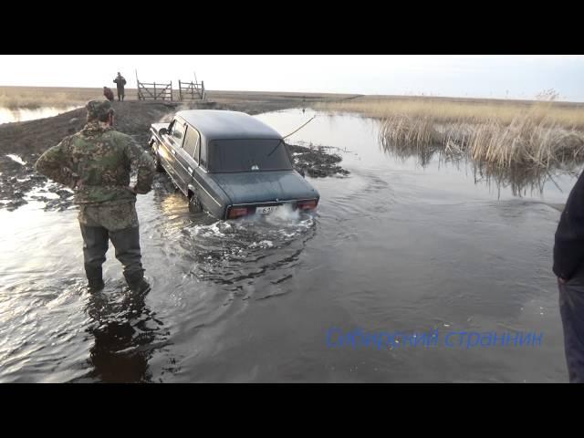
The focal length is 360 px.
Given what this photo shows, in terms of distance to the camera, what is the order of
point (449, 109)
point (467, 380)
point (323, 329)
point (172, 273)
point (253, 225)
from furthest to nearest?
point (449, 109) → point (253, 225) → point (172, 273) → point (323, 329) → point (467, 380)

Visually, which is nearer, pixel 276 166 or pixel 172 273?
pixel 172 273

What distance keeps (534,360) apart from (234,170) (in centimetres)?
502

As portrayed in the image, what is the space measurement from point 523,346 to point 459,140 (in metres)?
15.0

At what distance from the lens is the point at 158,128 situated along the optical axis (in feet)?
30.7

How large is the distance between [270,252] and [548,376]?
367 cm

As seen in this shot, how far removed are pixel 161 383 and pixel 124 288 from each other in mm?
1709

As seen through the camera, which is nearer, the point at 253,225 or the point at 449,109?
the point at 253,225

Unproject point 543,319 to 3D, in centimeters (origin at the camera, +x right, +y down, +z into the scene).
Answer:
(297, 119, 429)

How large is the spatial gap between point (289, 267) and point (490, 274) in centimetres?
297

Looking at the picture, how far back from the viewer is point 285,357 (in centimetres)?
346

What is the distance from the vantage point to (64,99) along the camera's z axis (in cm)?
3475

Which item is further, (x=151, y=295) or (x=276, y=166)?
(x=276, y=166)

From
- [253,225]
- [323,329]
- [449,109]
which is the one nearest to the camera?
[323,329]

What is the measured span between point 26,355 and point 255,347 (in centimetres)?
208

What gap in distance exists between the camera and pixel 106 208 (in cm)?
386

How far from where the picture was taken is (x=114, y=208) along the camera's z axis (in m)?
3.89

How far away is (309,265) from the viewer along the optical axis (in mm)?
5348

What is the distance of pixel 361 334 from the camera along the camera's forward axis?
3893mm

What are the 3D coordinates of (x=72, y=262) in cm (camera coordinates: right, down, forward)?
(-298, 59, 493)

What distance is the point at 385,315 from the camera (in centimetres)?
424

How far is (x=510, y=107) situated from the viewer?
821 inches

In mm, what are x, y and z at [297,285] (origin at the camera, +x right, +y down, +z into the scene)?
(79, 878, 4812)
